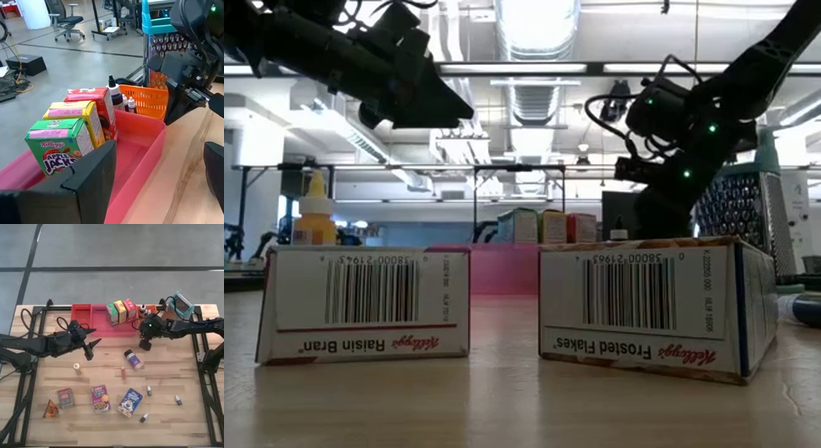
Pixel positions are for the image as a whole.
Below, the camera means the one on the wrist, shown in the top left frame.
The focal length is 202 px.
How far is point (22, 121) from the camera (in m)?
2.058
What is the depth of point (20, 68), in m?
2.858
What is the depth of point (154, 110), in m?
0.502
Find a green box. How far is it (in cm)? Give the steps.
Position in the image: (60, 149)
Opposite edges: (33, 154), (86, 124)
Size in the image = √((86 - 33)² + (154 - 124)²) = 61 px
Real size ≈ 8.5 cm
Depth = focal length · real size / size in the image = 202 · 8.5 / 61 = 28.1 cm
